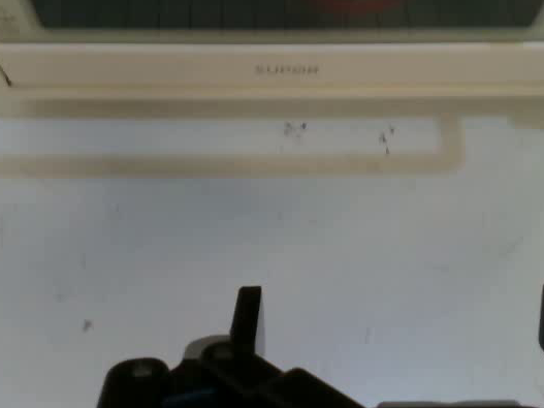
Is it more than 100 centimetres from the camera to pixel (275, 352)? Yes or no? no
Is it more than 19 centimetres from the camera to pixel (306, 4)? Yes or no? yes
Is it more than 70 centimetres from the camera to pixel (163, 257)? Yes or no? no
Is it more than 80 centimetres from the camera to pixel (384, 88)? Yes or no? no
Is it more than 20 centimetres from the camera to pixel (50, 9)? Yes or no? yes
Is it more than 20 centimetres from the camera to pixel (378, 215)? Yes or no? yes
